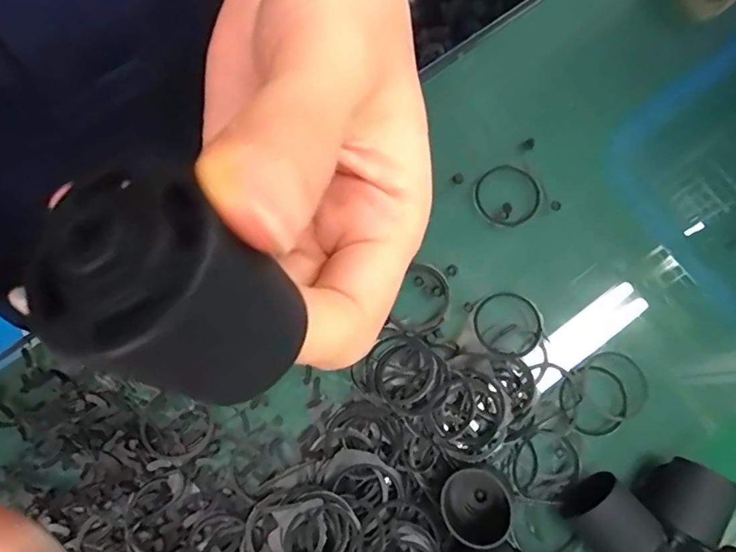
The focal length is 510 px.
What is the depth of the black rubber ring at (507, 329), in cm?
25.5
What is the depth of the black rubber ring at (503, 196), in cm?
27.3
